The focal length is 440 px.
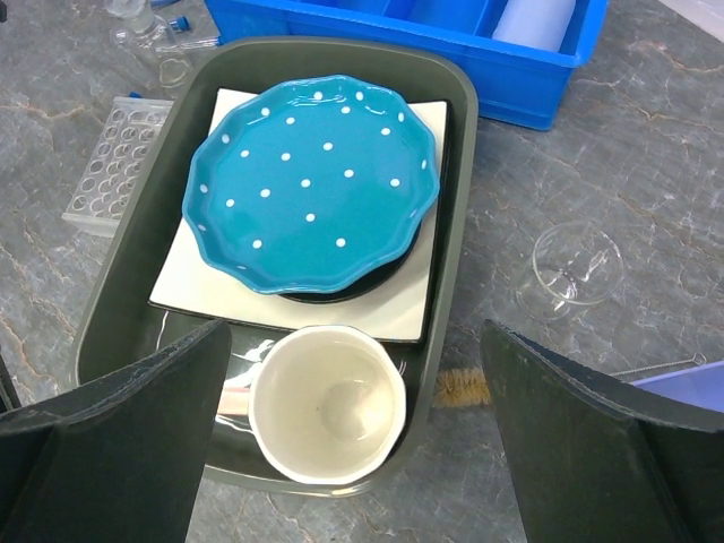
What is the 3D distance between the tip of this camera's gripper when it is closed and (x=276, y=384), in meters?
0.124

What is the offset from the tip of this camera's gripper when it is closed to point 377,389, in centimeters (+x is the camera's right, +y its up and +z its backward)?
(1.5, -6.5, -17.5)

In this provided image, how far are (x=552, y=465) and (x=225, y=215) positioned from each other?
303 millimetres

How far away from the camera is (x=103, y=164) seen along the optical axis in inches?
15.84

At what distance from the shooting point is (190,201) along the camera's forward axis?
0.341 meters

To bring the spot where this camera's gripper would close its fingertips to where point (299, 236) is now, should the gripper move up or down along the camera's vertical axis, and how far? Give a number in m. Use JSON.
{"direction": "up", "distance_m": 0.047}

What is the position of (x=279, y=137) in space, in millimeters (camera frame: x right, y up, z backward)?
(-67, 113, -371)

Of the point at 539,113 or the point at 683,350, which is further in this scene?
the point at 539,113

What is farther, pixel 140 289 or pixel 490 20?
pixel 490 20

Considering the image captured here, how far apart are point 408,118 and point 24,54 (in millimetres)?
478

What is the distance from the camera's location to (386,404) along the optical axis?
31.5 cm

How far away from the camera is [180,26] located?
0.487 m

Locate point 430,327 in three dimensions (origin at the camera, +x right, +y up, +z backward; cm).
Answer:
(4.8, -3.8, -30.4)

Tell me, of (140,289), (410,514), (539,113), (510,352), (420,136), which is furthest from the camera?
(539,113)

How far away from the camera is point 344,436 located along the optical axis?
0.319m

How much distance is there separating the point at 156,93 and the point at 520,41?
366mm

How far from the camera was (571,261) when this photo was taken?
358 mm

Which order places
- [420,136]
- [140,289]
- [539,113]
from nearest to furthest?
[420,136], [140,289], [539,113]

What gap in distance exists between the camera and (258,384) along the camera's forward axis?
238 millimetres

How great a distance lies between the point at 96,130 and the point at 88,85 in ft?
0.217

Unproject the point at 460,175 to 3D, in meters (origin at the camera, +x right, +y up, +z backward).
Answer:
(0.074, 0.071, -0.324)

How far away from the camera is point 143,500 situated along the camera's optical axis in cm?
9.0

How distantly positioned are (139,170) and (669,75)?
0.496m

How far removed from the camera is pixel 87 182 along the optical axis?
1.302ft

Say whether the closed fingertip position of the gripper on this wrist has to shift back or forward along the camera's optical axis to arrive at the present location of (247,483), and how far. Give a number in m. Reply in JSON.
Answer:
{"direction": "forward", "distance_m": 0.121}

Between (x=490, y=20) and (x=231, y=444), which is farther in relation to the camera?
(x=490, y=20)

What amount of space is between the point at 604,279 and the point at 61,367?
0.457 metres
